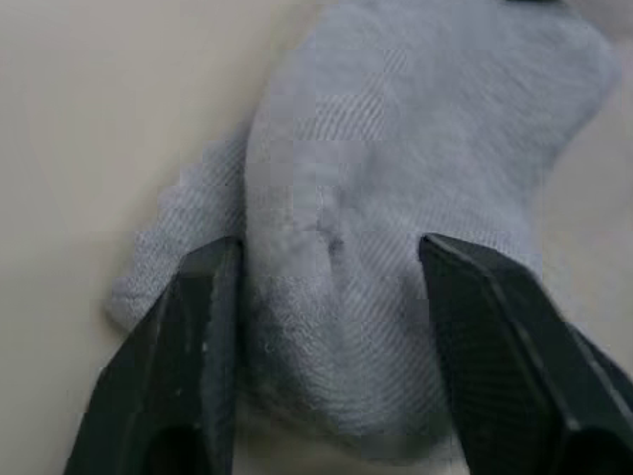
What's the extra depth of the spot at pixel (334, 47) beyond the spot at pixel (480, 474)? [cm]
About 4.5 centimetres.
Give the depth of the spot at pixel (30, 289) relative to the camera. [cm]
About 8.8 centimetres.
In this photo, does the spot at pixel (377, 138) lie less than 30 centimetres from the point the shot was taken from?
Yes.
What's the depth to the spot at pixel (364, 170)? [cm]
About 10.6 centimetres.
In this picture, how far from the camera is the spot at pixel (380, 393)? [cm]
About 8.7 centimetres.
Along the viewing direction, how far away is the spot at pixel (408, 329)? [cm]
About 9.5 centimetres.
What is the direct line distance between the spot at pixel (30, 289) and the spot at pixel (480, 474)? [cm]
About 7.3 centimetres.
